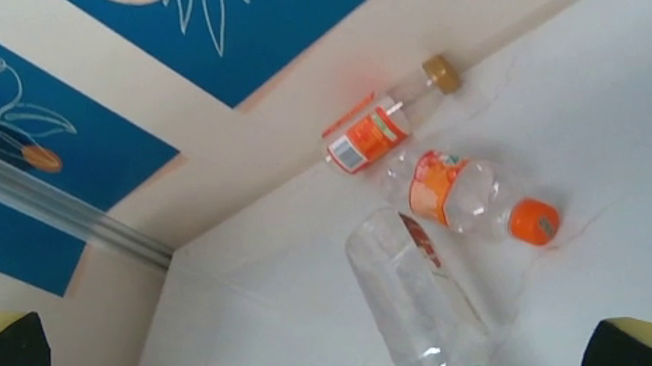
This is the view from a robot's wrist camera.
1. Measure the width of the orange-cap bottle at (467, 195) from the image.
56 millimetres
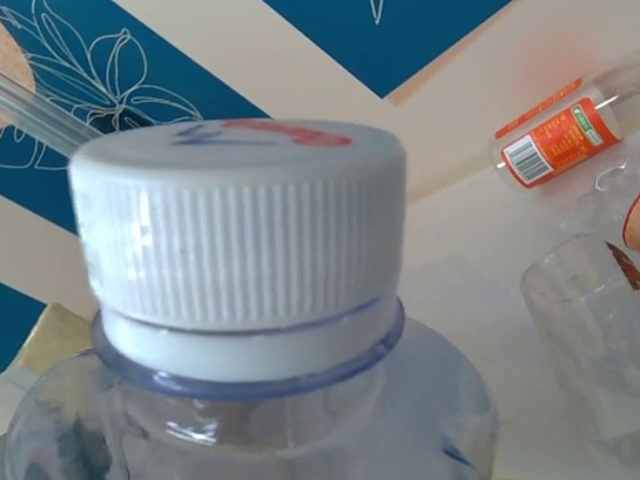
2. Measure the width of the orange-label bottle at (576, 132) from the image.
44 millimetres
